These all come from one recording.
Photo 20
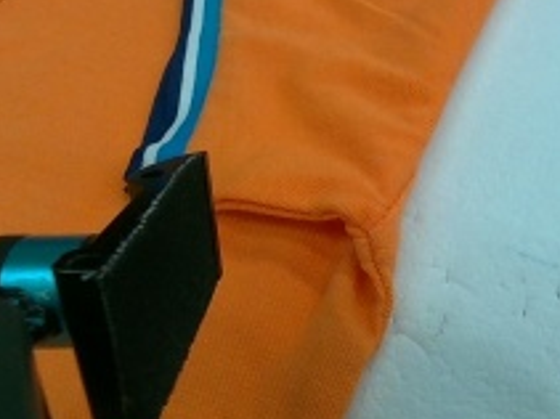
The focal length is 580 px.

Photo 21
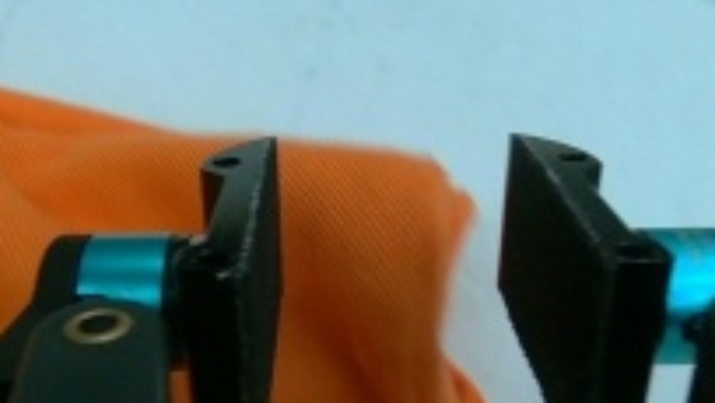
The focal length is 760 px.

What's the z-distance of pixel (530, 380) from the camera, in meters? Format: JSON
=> {"estimate_m": 0.150}
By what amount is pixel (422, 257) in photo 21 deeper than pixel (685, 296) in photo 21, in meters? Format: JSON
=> {"estimate_m": 0.031}
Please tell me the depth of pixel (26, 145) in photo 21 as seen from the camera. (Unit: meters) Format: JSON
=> {"estimate_m": 0.154}
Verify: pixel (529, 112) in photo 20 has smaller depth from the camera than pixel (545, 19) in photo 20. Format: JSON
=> {"estimate": true}
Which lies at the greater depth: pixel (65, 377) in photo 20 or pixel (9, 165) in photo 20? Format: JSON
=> {"estimate": "pixel (9, 165) in photo 20"}
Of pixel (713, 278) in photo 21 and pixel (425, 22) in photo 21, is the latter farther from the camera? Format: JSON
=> {"estimate": true}
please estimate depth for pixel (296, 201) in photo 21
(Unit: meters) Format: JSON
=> {"estimate_m": 0.121}
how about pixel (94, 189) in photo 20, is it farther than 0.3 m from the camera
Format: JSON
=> {"estimate": false}
